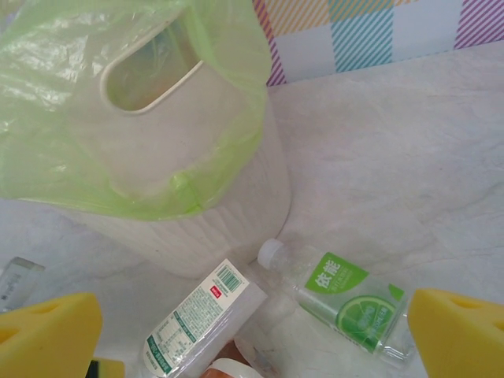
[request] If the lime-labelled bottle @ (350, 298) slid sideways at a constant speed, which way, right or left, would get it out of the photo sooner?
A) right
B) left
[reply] A
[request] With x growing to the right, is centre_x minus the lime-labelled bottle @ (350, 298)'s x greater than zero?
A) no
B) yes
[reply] A
